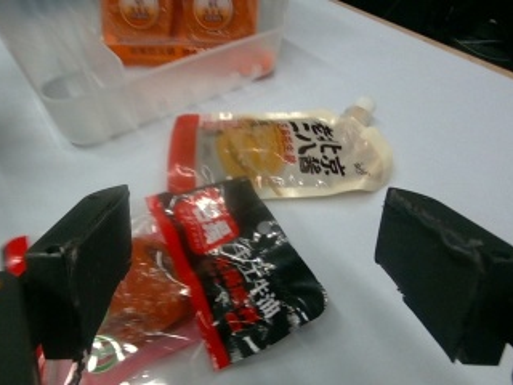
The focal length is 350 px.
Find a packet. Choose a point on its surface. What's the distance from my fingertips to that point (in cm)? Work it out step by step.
Where the fingertips would meet: at (246, 218), depth: about 11.2 cm
Packet: at (308, 154), depth: about 25.1 cm
Ahead = object depth - fingertip depth = 25.1 - 11.2 = 13.9 cm
Right of the fingertips: about 5.6 cm
Down from the fingertips: about -3.6 cm
Total distance = sqrt(ahead^2 + right^2 + down^2) = sqrt(13.9^2 + 5.6^2 + (-3.6)^2) = 15.4 cm
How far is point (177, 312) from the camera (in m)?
0.175
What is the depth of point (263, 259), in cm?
19.5
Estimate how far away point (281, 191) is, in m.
0.240
